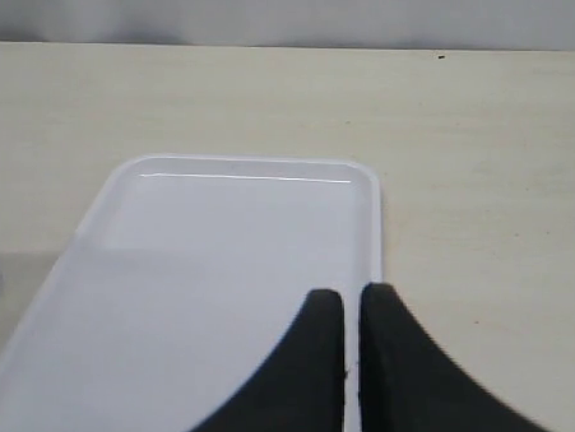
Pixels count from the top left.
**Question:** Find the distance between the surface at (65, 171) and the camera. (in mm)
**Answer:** It's roughly 493 millimetres from the lens.

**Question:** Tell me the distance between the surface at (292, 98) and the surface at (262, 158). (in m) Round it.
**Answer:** The distance is about 0.12 metres.

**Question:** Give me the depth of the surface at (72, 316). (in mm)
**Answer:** Estimated at 376 millimetres.

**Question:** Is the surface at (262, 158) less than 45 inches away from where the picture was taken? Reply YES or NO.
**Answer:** YES

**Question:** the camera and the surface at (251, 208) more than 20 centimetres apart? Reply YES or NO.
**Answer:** YES

